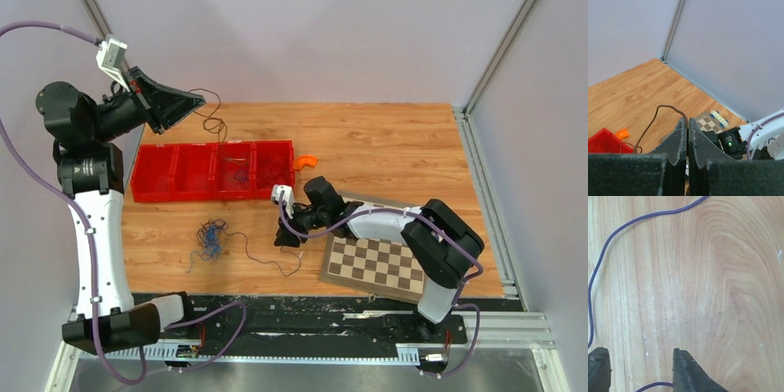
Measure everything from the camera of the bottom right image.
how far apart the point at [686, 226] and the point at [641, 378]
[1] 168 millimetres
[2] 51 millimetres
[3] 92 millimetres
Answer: [3] 92 millimetres
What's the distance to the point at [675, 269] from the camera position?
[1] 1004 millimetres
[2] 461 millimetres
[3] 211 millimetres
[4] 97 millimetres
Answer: [3] 211 millimetres
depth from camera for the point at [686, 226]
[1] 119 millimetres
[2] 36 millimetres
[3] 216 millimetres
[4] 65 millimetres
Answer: [3] 216 millimetres
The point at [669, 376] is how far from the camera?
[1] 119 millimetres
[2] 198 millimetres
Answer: [2] 198 millimetres
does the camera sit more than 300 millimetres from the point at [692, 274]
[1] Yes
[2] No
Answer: [2] No
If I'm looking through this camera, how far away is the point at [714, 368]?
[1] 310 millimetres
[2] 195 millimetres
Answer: [2] 195 millimetres
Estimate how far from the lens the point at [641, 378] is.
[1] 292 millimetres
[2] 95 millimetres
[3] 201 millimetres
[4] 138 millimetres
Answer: [3] 201 millimetres
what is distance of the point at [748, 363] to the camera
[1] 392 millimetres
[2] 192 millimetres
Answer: [2] 192 millimetres
